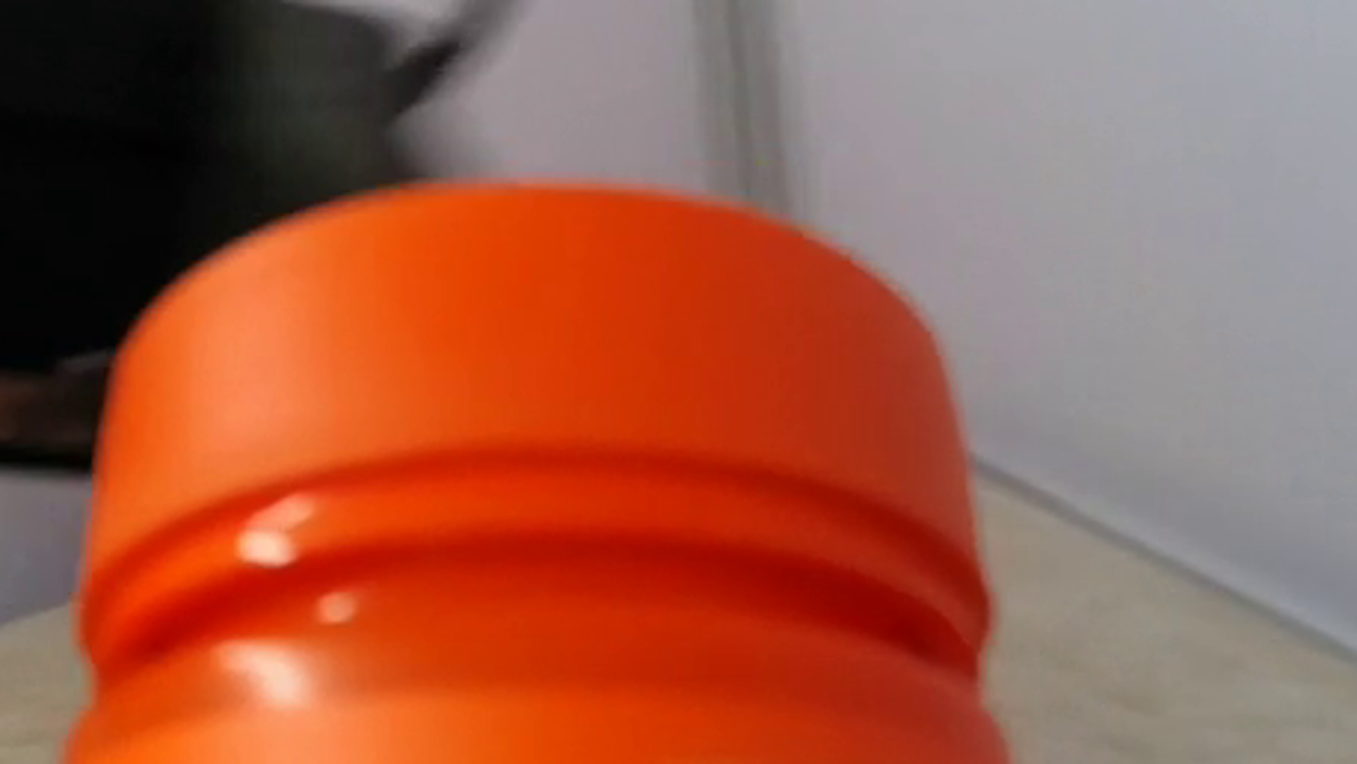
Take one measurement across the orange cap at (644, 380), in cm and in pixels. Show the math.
Physical size ≈ 4.4 cm
Endpoints: (111, 388), (943, 377)
Size in pixels = √((943 − 111)² + (388 − 377)²) = 832 px
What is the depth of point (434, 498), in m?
0.062
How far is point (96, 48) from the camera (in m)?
0.164
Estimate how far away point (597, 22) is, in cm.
86.3
